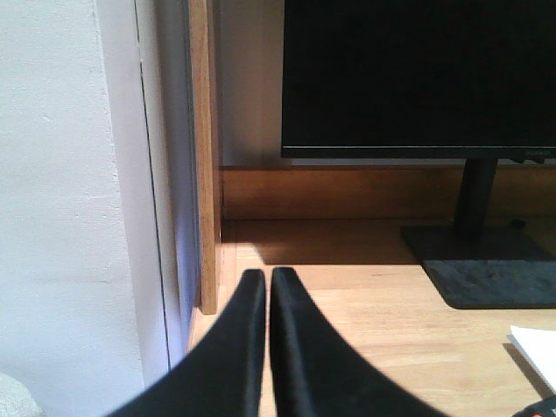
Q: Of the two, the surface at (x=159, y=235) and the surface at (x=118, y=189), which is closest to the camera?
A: The surface at (x=118, y=189).
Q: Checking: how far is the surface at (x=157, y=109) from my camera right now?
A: 42.0 cm.
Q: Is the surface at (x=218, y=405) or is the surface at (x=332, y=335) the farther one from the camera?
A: The surface at (x=332, y=335).
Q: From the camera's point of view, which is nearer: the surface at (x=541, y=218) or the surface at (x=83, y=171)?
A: The surface at (x=83, y=171).
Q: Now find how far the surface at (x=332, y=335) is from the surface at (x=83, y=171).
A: 32.0 cm.
